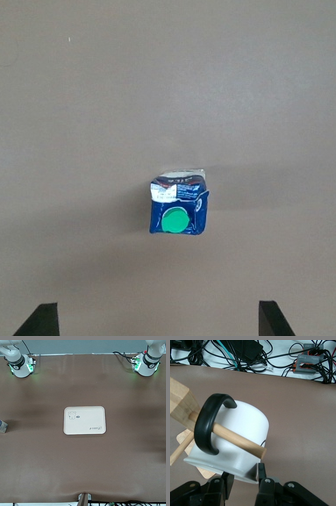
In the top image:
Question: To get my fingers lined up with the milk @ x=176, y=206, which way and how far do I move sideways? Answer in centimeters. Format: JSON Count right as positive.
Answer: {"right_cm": 0.8}

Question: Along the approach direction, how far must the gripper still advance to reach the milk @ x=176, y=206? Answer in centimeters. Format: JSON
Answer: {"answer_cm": 26.2}

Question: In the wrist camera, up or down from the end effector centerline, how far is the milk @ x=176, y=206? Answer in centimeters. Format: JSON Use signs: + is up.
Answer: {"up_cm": 0.1}

